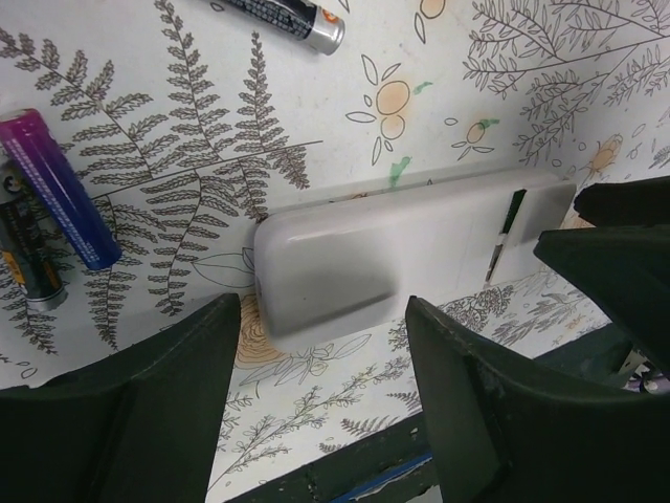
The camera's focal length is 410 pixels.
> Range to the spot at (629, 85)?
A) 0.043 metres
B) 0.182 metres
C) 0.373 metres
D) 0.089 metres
B)
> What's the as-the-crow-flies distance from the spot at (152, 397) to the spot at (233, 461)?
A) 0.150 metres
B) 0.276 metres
A)
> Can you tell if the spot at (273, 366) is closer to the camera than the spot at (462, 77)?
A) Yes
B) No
B)
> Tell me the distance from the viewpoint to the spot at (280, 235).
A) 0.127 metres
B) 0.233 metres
A)
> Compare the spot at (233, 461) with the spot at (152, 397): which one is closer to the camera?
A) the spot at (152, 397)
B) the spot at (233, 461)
A)
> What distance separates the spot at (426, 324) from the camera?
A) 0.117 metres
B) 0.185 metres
A)
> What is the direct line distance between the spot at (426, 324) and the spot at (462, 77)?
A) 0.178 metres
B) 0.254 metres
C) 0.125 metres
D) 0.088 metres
D)
